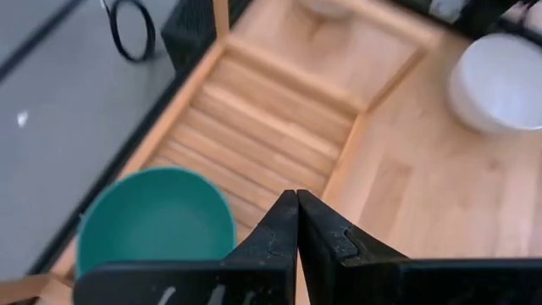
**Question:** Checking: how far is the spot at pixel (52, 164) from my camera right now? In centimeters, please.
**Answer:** 113.5 centimeters.

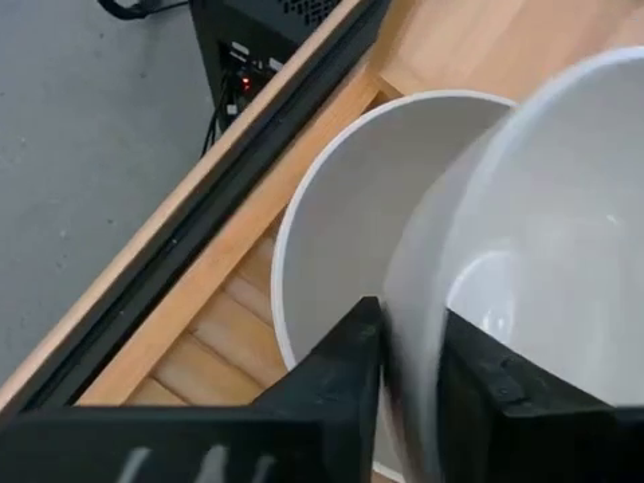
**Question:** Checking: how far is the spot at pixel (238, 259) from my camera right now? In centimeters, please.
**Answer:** 22.0 centimeters.

